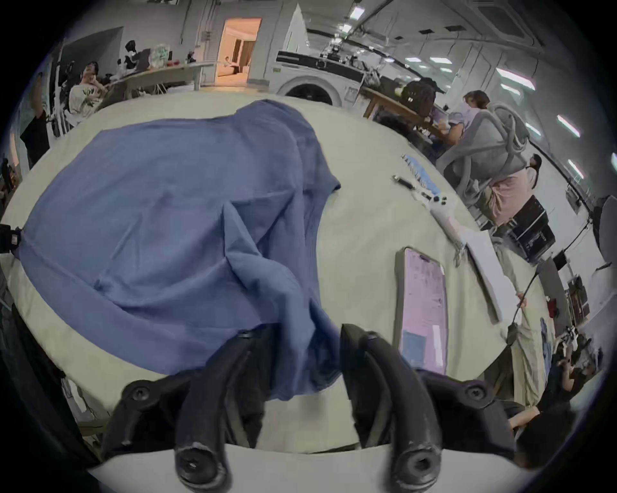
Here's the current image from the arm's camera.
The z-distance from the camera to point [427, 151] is 38.9 inches.
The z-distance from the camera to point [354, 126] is 22.3 inches.
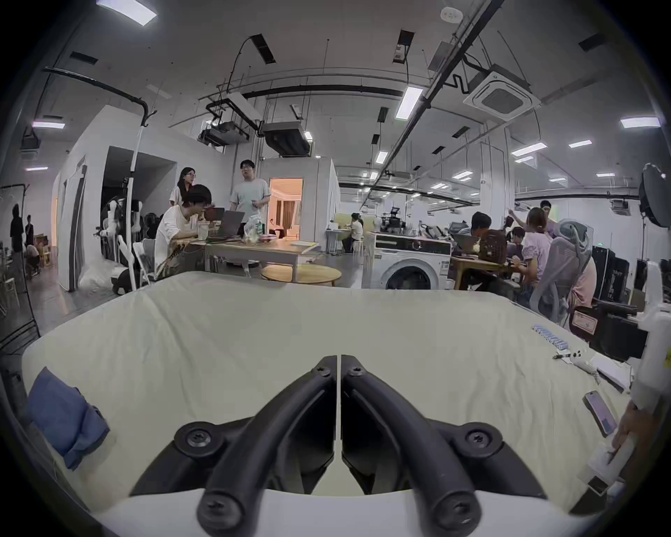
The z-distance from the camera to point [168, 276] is 48.4 inches.
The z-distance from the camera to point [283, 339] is 19.5 inches.
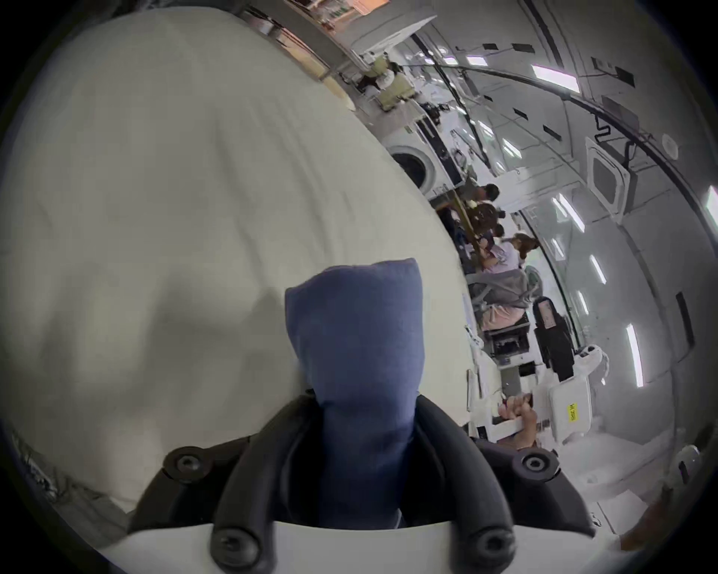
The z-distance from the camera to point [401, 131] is 41.5 inches.
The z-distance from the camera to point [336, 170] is 15.1 inches.
